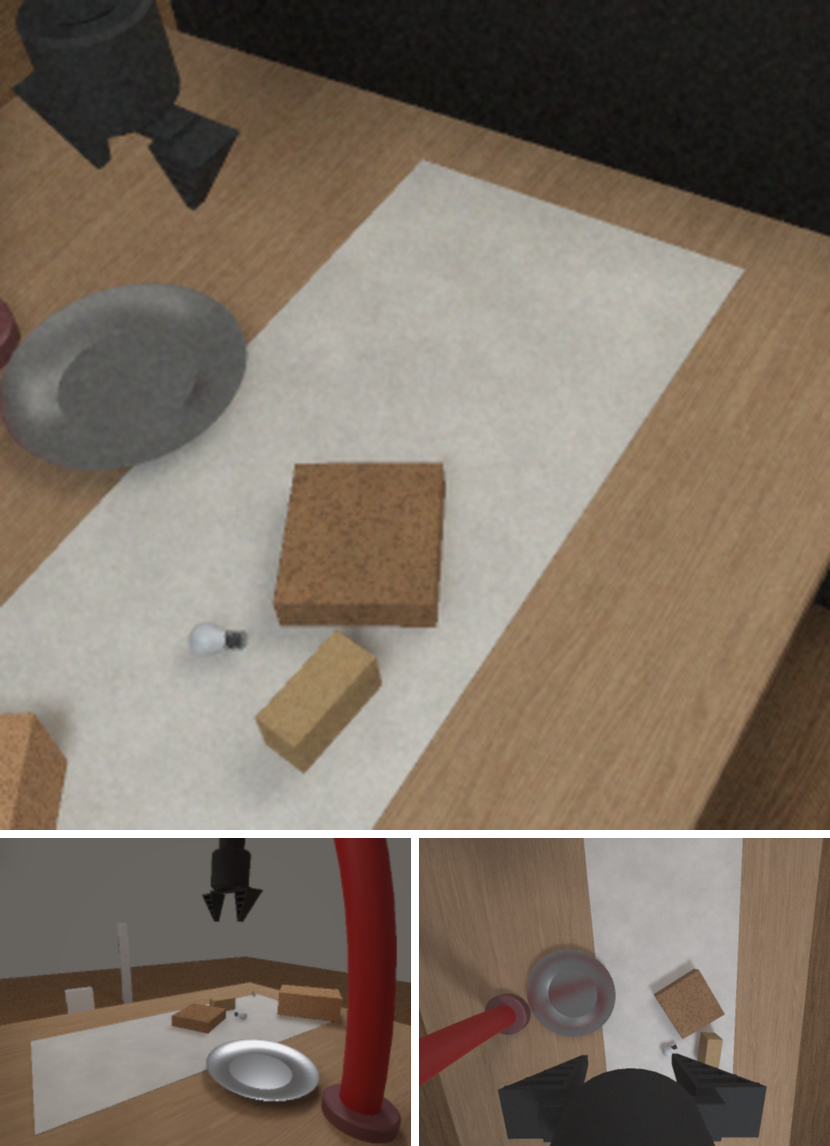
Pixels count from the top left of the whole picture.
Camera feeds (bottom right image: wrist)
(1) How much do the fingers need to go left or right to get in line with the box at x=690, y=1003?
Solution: 0.127 m to the right
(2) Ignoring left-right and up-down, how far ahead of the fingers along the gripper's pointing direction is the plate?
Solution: Approximately 0.247 m
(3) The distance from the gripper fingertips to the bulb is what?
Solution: Approximately 0.278 m
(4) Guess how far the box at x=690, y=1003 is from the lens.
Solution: Approximately 0.369 m
